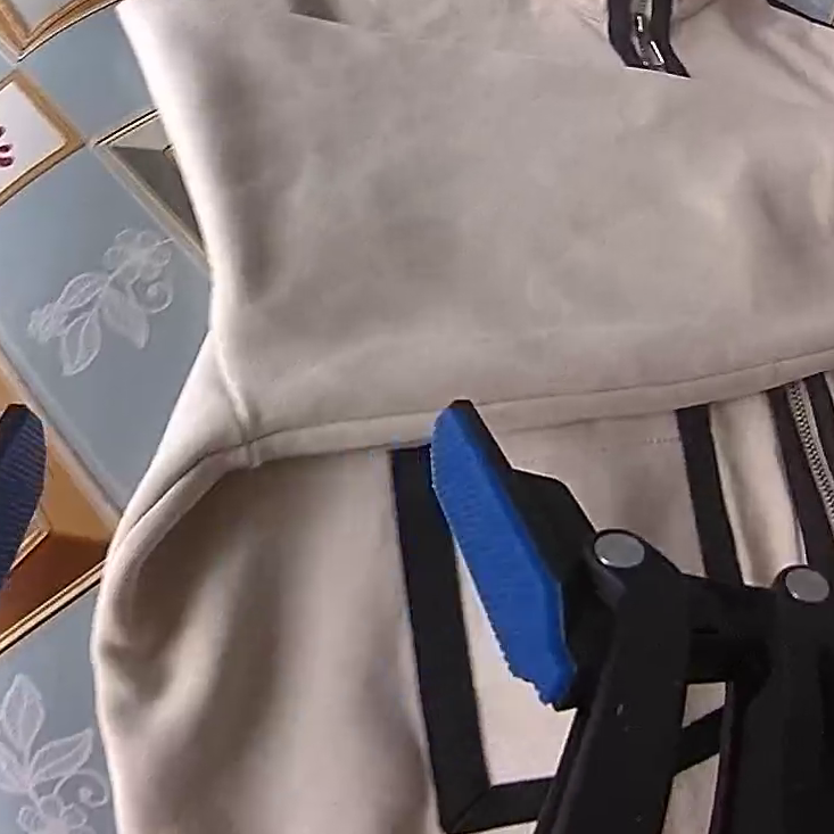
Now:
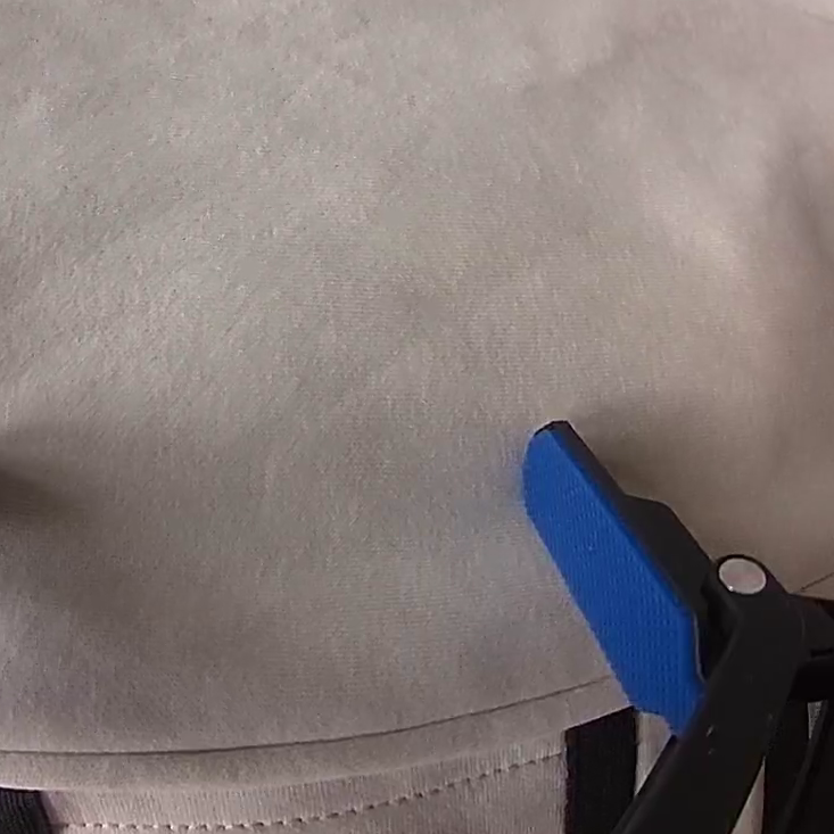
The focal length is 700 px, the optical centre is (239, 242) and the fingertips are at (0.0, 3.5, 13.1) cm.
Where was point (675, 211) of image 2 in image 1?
[694, 192]
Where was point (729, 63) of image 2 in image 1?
[724, 123]
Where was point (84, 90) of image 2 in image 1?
[408, 112]
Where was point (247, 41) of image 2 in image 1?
[486, 97]
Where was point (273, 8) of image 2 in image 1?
[497, 82]
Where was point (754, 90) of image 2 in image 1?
[737, 138]
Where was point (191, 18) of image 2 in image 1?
[456, 83]
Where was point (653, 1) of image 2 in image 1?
[682, 90]
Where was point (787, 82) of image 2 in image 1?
[757, 135]
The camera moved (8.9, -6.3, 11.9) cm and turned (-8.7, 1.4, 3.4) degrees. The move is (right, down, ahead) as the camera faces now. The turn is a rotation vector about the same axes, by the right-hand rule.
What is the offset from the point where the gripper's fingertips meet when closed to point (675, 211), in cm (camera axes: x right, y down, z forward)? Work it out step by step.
Same point in image 1: (694, 192)
Lens distortion: too large to triangulate
Depth by eye ~ 12.6 cm
Right of the camera ~ 9.1 cm
Down from the camera ~ -0.7 cm
From the fingertips = (right, down, depth) - fingertips = (9.1, -0.7, 12.6) - (0.0, 3.5, 13.1) = (9.1, -4.2, -0.5) cm
Between the fingers? no
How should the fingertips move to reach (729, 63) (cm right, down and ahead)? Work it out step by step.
Same point in image 1: (724, 123)
Lens distortion: too large to triangulate
Depth by eye ~ 14.2 cm
Right of the camera ~ 12.5 cm
Down from the camera ~ -4.6 cm
From the fingertips = (right, down, depth) - fingertips = (12.5, -4.6, 14.2) - (0.0, 3.5, 13.1) = (12.5, -8.1, 1.1) cm
Between the fingers? no
